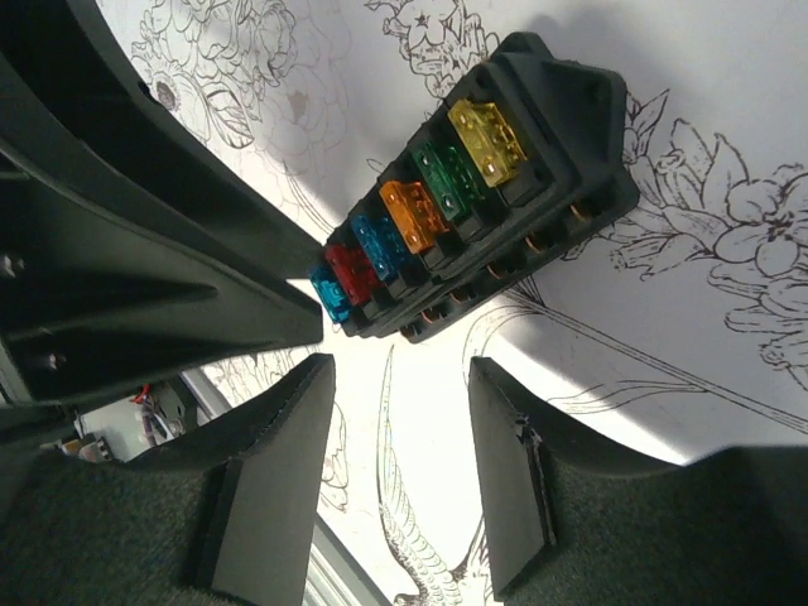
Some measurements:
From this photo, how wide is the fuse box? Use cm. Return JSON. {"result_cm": 4.6}
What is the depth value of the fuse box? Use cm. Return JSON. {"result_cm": 10.3}
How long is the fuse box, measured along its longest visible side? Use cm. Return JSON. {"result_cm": 10.1}
